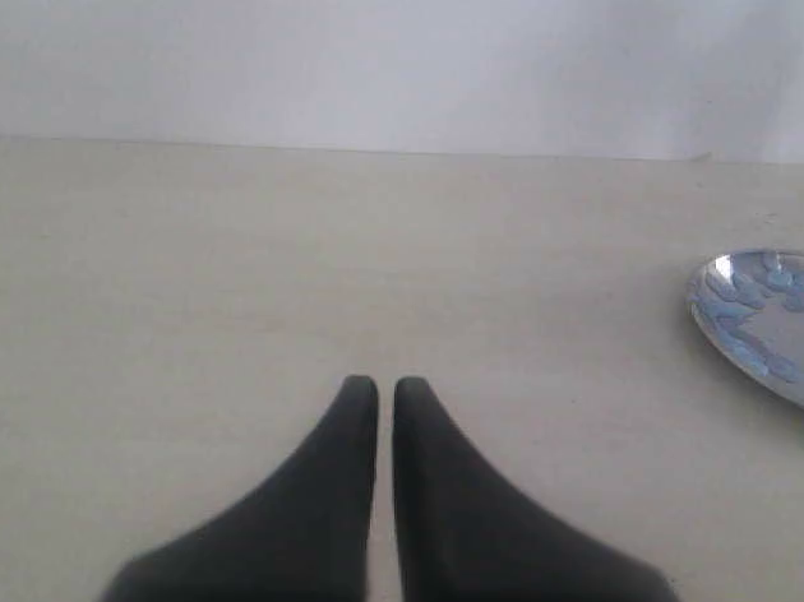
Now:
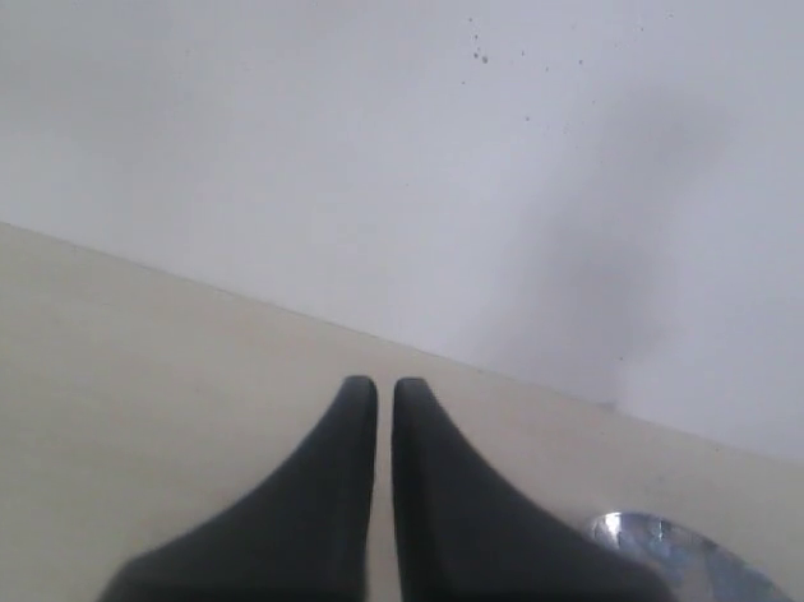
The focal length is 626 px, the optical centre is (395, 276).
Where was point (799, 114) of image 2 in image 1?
out of view
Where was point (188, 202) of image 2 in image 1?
[205, 64]
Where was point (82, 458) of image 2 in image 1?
[182, 325]
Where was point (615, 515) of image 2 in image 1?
[726, 258]
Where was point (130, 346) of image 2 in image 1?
[197, 220]
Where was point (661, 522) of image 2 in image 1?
[779, 253]
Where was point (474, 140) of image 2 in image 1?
out of view
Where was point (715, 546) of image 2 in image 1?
out of view
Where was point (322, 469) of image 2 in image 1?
on the gripper
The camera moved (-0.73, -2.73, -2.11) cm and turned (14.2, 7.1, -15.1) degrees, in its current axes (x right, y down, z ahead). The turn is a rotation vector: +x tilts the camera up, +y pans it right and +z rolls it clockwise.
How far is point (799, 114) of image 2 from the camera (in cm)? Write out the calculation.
In image 1: out of view, so can't triangulate
Depth by eye ≈ 59.6 cm
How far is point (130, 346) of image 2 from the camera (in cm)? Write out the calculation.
In image 1: (197, 220)
Lens distortion: small
Without the rotation = (197, 220) rotated by (-14.2, -7.1, 15.1) degrees = (111, 313)
Parallax in y = 313 - 346 = -33 px
Pixels from centre = 313 - 276 = 37 px
Depth = (focal length · move down - pixels from centre · move ahead) / parallax = (626 · (-2.73) - 37 · (-2.11)) / (-33) = (-1708.98 - (-78.07)) / (-33) = -1630.91 / (-33) = 49.4 cm
